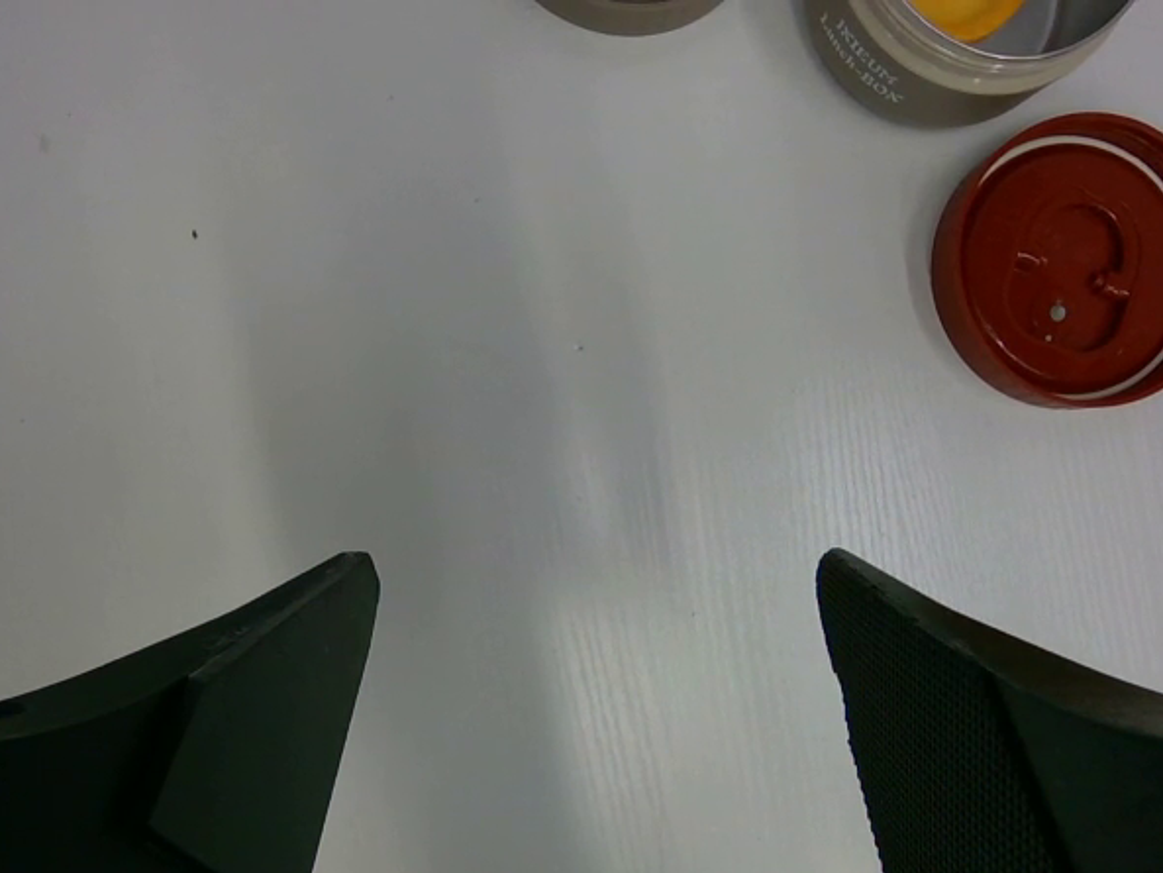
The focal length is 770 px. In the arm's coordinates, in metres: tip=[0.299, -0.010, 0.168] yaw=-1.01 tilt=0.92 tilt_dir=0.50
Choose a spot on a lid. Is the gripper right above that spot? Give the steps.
Lid: at (1069, 240)
Going straight down, the gripper lands at: (563, 539)
Gap right in the picture ≈ 0.207 m
Gap up in the picture ≈ 0.120 m
Picture right, in the arm's axes = (cos(yaw), sin(yaw)) = (cos(-1.01), sin(-1.01)) = (0.532, -0.847)
Picture up, in the arm's axes = (-sin(yaw), cos(yaw)) = (0.847, 0.532)
Move = gap right · picture right + gap up · picture up = 0.207 · (0.532, -0.847) + 0.120 · (0.847, 0.532) = (0.212, -0.111) m
Goal = tip + move = (0.299, -0.010) + (0.212, -0.111) = (0.511, -0.121) m
Distance to move = √(0.212² + (-0.111)²) = 0.239 m
Lined up (within 0.02 m)? 0.239 ≥ 0.02, so no
